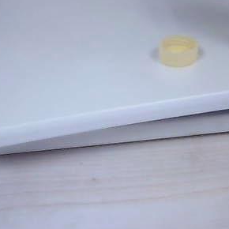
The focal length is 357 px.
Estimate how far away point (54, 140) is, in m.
0.295
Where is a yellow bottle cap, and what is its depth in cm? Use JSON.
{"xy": [179, 50], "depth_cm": 30.0}
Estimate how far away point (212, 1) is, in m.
0.388
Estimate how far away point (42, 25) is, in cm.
36.7
